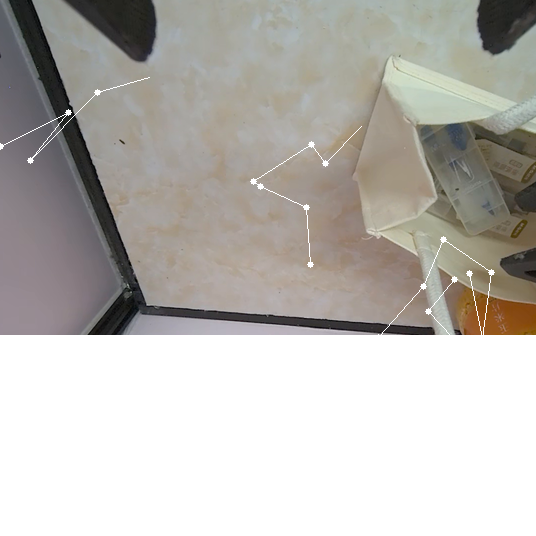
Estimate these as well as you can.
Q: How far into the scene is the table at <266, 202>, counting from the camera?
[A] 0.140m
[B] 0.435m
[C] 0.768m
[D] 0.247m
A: B
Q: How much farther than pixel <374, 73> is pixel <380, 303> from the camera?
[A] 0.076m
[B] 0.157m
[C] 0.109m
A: C
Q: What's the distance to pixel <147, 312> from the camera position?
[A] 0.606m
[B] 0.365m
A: A
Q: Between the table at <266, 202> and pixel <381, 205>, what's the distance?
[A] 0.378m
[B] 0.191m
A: B
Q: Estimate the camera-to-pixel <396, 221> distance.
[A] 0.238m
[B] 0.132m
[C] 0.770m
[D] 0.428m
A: A
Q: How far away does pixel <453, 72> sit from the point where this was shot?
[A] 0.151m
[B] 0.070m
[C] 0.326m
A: C
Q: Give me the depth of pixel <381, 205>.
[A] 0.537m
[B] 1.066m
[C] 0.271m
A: C
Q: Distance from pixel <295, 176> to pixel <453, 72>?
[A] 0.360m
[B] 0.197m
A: B
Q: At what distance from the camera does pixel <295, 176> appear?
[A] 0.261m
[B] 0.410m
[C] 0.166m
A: B
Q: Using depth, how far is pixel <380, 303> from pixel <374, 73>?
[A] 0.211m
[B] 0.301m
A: B
